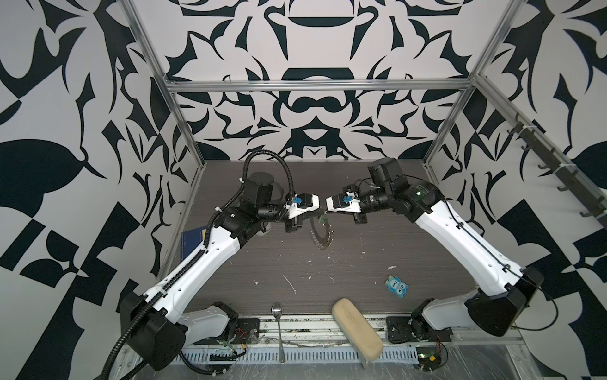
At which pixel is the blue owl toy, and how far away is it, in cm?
(394, 283), 83.3 cm
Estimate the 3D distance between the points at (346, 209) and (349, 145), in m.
0.713
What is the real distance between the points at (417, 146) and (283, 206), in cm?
90.1
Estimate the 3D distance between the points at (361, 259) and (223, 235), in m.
0.592
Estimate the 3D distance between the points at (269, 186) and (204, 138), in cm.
76.4
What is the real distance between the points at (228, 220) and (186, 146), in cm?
78.7
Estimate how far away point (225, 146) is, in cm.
120.0
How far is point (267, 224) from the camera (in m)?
0.948
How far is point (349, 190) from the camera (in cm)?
61.2
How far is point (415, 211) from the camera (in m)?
0.494
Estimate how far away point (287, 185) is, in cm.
53.8
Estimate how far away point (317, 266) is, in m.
0.897
